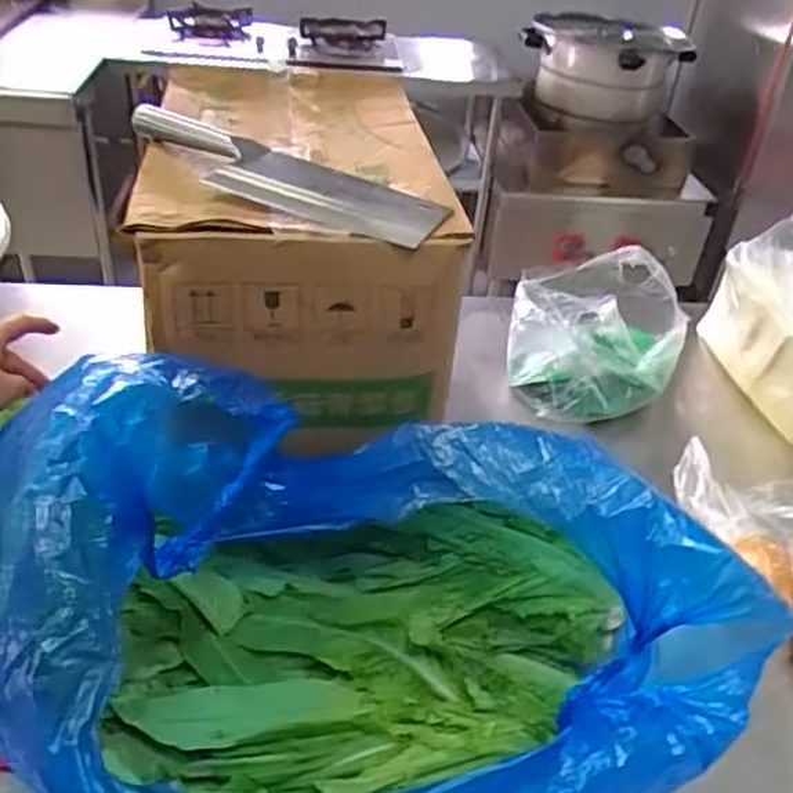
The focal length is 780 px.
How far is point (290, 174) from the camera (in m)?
0.675
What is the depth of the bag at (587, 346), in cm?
104.9
